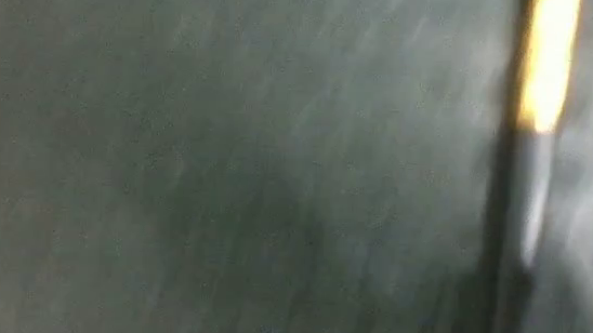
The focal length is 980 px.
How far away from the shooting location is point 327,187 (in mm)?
161

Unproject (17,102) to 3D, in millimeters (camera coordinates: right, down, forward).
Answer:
(-45, -11, 162)

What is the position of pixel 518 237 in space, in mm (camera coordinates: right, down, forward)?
(36, 12, 160)

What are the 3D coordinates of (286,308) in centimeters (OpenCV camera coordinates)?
(-0.2, 2.3, 16.1)

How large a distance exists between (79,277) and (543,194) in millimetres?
77

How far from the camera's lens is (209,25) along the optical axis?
0.531 feet

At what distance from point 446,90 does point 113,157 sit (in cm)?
5.6

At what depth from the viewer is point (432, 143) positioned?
0.161 metres

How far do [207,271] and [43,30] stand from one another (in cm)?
4.8

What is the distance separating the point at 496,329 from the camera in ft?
0.527

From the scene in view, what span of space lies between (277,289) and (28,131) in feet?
0.157

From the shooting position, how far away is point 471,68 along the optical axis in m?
0.161

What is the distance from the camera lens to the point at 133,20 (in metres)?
0.162

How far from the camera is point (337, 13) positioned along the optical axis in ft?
0.529

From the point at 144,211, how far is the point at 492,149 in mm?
58

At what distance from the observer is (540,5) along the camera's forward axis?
157 mm

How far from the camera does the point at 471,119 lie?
0.528ft

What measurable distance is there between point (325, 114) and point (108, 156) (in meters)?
0.036
